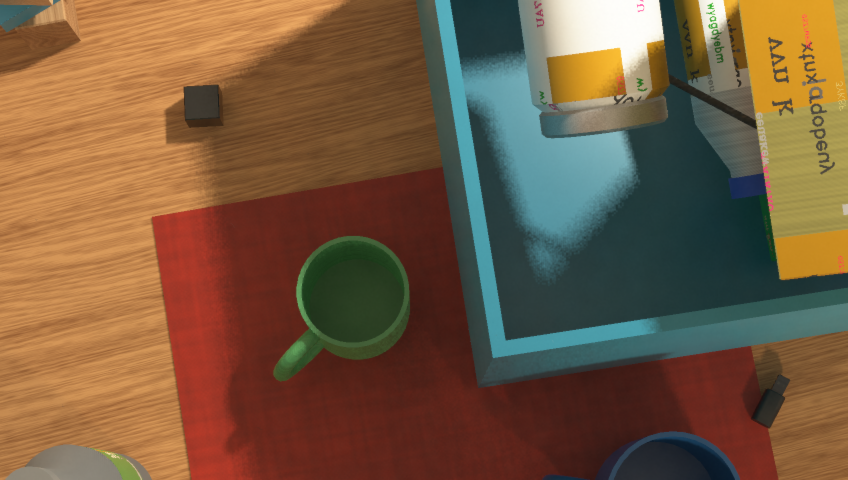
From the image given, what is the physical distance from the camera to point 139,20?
1.143 m

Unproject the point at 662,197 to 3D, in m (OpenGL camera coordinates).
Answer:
(0.161, 0.029, -1.120)

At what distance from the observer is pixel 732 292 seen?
110.9 cm

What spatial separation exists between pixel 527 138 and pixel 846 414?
11.03 inches

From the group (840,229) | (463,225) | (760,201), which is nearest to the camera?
(840,229)

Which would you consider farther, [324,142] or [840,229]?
[324,142]

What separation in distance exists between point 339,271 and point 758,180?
281mm

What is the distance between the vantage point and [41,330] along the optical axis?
1.108 m

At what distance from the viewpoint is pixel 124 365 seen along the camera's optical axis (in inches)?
43.49

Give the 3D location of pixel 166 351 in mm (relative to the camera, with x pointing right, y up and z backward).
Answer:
(-171, -74, -1106)

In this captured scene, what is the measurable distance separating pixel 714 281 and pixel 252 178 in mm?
318

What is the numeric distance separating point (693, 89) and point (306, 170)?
28.1 cm

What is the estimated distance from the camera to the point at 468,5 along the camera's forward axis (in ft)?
3.743

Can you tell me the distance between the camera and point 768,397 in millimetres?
1091

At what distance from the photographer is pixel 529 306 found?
110.8 cm

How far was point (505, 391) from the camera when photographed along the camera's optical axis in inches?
43.36

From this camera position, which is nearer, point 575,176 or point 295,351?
point 295,351
